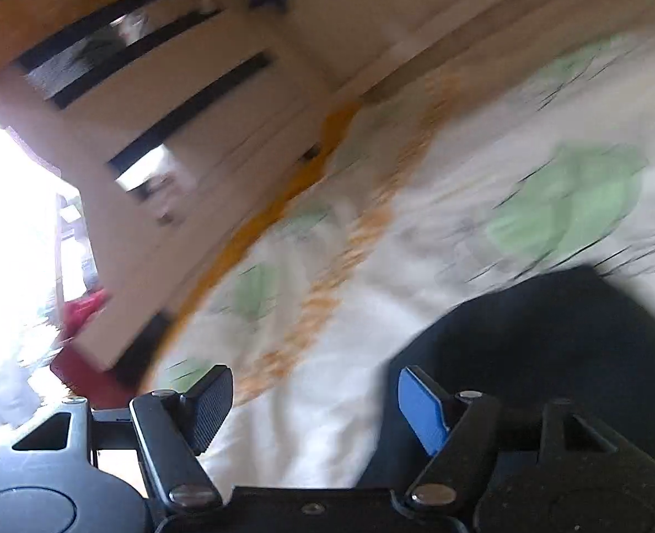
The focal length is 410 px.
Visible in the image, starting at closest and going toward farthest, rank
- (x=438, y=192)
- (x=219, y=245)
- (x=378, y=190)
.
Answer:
(x=438, y=192)
(x=378, y=190)
(x=219, y=245)

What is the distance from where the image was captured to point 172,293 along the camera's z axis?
1039 mm

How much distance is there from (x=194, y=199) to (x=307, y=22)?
0.794 metres

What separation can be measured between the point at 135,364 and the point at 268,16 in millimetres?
1301

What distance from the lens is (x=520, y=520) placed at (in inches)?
1.83

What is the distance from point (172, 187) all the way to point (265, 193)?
0.941 ft

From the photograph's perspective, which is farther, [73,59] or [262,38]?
[262,38]

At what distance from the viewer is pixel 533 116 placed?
624 mm

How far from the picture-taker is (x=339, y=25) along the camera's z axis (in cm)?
128.0

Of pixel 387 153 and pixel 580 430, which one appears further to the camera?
pixel 387 153

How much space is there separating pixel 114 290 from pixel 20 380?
129.4 centimetres

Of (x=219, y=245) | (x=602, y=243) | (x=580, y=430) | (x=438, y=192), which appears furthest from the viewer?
(x=219, y=245)

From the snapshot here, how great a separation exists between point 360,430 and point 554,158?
1.502 ft

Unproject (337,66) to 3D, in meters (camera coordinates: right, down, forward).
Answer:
(0.040, -0.750, 1.420)

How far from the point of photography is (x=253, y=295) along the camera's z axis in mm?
847

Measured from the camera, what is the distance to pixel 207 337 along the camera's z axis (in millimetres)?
783

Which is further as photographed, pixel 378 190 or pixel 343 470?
pixel 378 190

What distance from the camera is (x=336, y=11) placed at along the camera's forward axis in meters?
1.246

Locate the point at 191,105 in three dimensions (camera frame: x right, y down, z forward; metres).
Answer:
(-0.424, -0.508, 1.177)

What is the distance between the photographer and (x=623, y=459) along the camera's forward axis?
0.054 metres

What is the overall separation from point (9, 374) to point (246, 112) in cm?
174.0

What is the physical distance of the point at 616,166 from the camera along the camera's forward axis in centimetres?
39.3

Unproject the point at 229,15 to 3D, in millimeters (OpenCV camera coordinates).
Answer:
(-354, -931, 1292)
